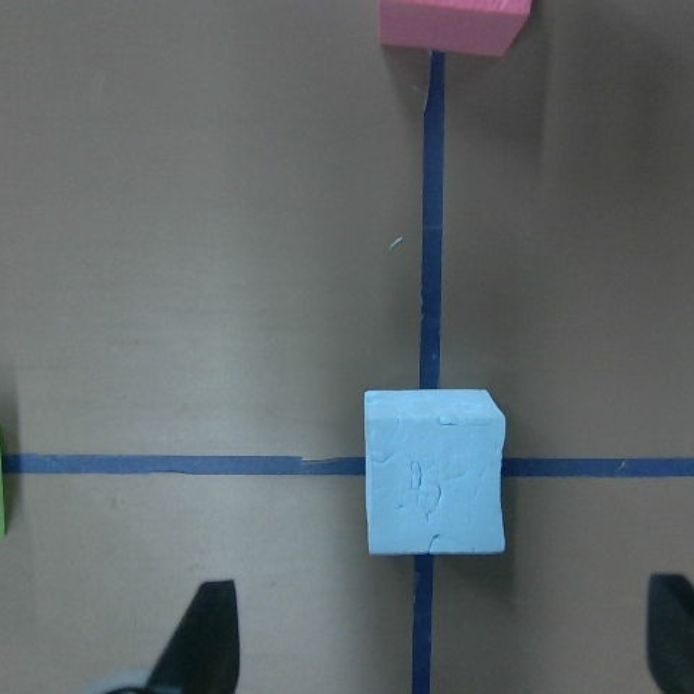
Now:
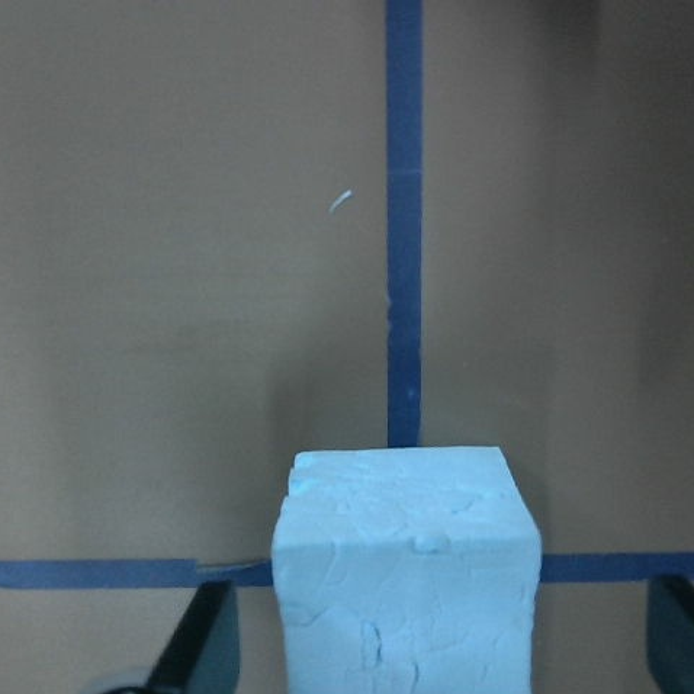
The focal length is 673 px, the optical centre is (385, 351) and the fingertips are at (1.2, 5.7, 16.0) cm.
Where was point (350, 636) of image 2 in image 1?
[405, 469]
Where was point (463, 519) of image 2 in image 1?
[465, 412]
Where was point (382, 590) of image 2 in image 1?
[422, 444]
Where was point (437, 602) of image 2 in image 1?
[451, 452]
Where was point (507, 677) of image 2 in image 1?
[487, 495]
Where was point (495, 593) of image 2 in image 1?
[481, 446]
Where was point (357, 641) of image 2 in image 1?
[409, 472]
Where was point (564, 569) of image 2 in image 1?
[524, 468]
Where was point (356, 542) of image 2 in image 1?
[410, 418]
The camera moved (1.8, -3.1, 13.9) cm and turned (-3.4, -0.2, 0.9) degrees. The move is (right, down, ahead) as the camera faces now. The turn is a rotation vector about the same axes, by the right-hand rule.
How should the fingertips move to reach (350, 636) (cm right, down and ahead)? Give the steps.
In image 1: (405, 469)
Lens distortion: small
With the camera's turn undone = (405, 469) rotated by (3.4, 0.2, -0.9) degrees = (409, 428)
Shift in y = 428 - 636 = -208 px
Pixels from centre = 428 - 351 = 77 px
Depth = (focal length * move down - pixels from centre * move ahead) / shift = (673 * (-3.1) - 77 * 13.9) / (-208) = (-2086.3 - 1070.3) / (-208) = -3156.6 / (-208) = 15.2 cm
Right of the camera = (x - centre x) * depth / focal length = (350 - 385) * 15.2 / 673 = -0.8 cm
Down from the camera = (y - centre y) * depth / focal length = (636 - 351) * 15.2 / 673 = 6.4 cm
From the fingertips = (right, down, depth) - fingertips = (-0.8, 6.4, 15.2) - (1.2, 5.7, 16.0) = (-2.0, 0.7, -0.8) cm
Would closing now pinch that exact spot? maybe
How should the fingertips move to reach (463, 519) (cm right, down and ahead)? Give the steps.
In image 1: (465, 412)
Lens distortion: small
With the camera's turn undone = (465, 412) rotated by (3.4, 0.2, -0.9) degrees = (468, 371)
Shift in y = 371 - 519 = -148 px
Pixels from centre = 371 - 351 = 20 px
Depth = (focal length * move down - pixels from centre * move ahead) / shift = (673 * (-3.1) - 20 * 13.9) / (-148) = (-2086.3 - 278) / (-148) = -2364.3 / (-148) = 16.0 cm
Right of the camera = (x - centre x) * depth / focal length = (463 - 385) * 16.0 / 673 = 1.9 cm
Down from the camera = (y - centre y) * depth / focal length = (519 - 351) * 16.0 / 673 = 4.0 cm
From the fingertips = (right, down, depth) - fingertips = (1.9, 4.0, 16.0) - (1.2, 5.7, 16.0) = (0.7, -1.7, 0.0) cm
Would closing now pinch that exact spot? maybe
